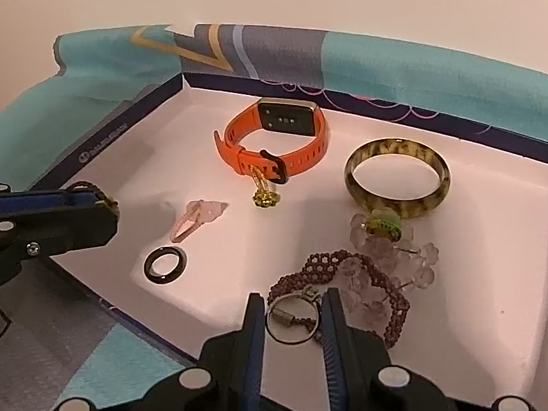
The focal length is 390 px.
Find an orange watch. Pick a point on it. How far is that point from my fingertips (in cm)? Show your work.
Where the fingertips would meet: at (293, 315), depth ~ 12.9 cm
Orange watch: at (274, 116), depth ~ 26.4 cm
Forward = object depth - fingertip depth = 26.4 - 12.9 = 13.5 cm
Right of the fingertips ~ -1.1 cm
Down from the fingertips ~ -9.9 cm
Straight-line distance = sqrt(forward**2 + right**2 + down**2) = sqrt(13.5**2 + (-1.1)**2 + (-9.9)**2) = 16.8 cm
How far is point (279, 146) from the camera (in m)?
0.260
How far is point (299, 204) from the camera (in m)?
0.220
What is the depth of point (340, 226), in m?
0.206
